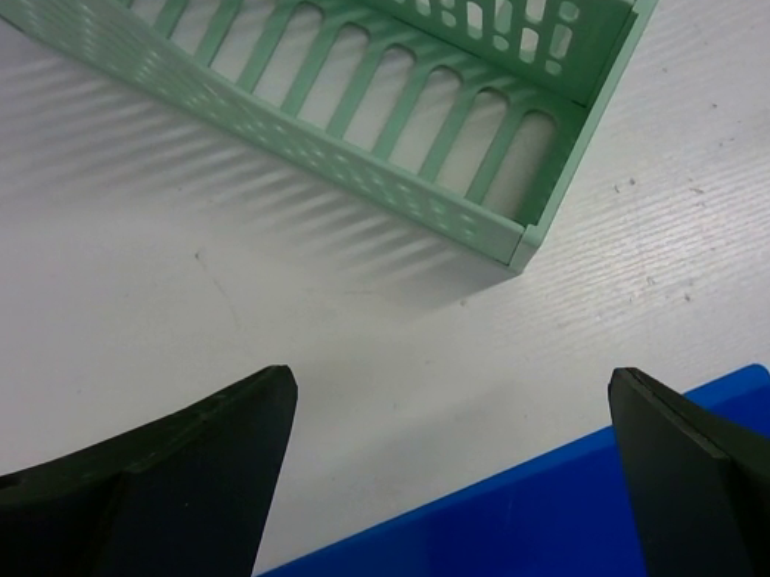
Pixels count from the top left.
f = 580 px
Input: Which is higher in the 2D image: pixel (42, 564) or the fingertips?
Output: the fingertips
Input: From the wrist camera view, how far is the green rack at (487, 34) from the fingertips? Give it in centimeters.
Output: 15.6 centimeters
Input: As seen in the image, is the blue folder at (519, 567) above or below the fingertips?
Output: below
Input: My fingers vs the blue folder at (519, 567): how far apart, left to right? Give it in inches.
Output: right by 1.0 inches
